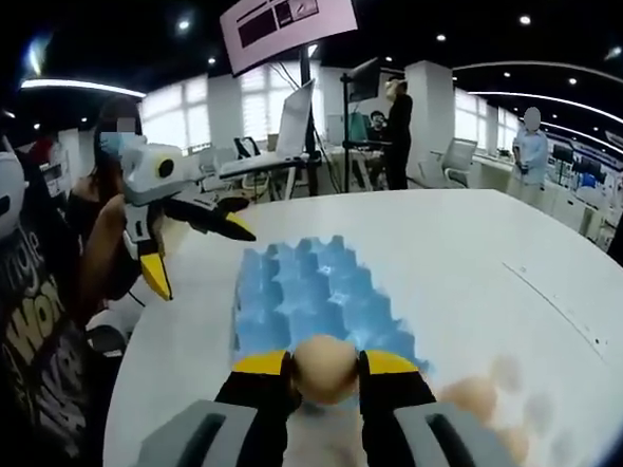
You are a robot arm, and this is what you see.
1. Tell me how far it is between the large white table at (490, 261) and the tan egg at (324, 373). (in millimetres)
It's about 356 mm.
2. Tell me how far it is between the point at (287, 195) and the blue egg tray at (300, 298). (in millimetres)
It's about 1929 mm.
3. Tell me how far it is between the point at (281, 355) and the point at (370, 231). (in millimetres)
It's about 349 mm.
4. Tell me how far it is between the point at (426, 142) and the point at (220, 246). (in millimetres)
It's about 4127 mm.
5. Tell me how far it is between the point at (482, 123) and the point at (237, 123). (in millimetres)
It's about 5696 mm.
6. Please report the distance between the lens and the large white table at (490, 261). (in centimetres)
28.8 cm from the camera.
